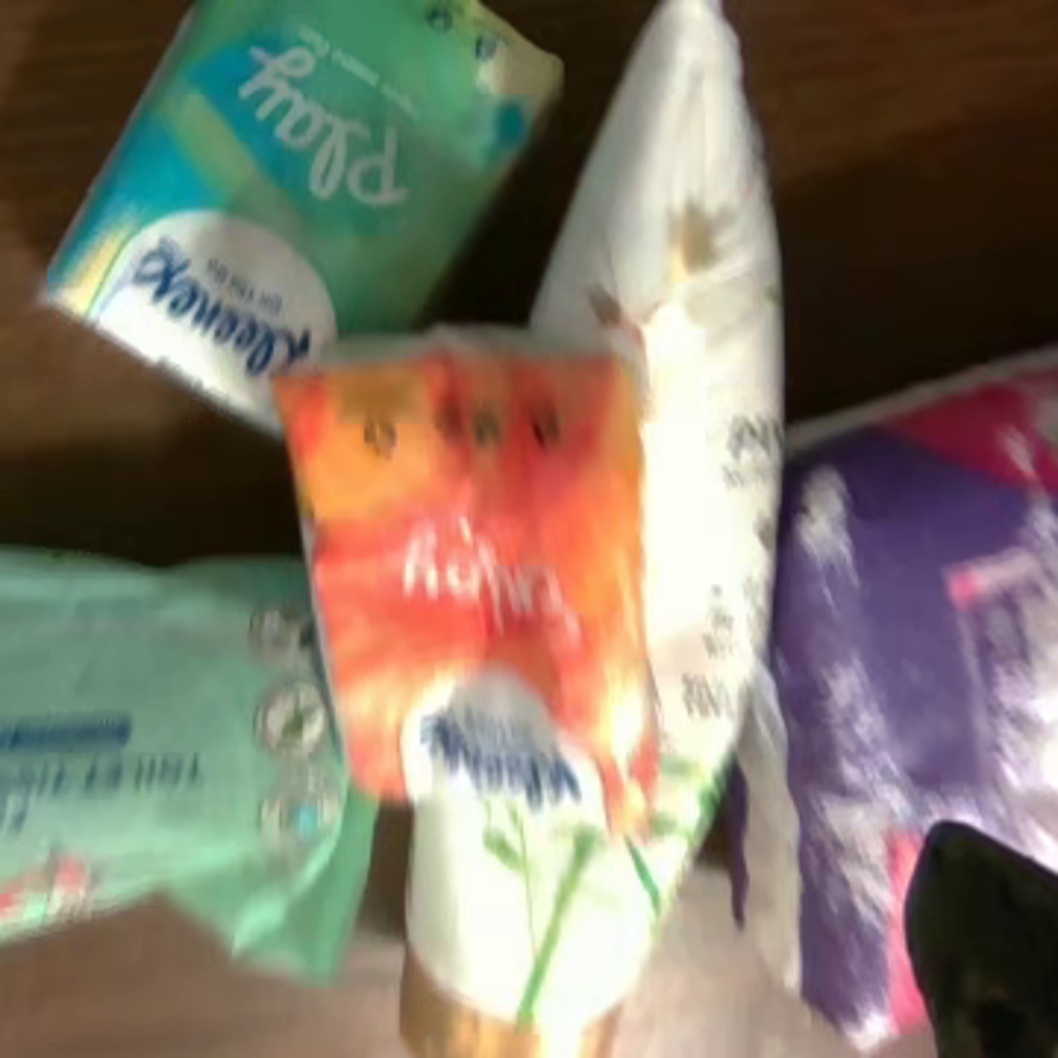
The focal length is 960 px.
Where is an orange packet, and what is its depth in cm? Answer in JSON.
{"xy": [465, 439], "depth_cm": 13.3}
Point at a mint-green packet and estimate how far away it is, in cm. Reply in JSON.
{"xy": [60, 703], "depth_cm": 15.7}
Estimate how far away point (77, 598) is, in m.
0.162
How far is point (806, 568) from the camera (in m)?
0.167
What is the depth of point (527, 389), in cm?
12.8
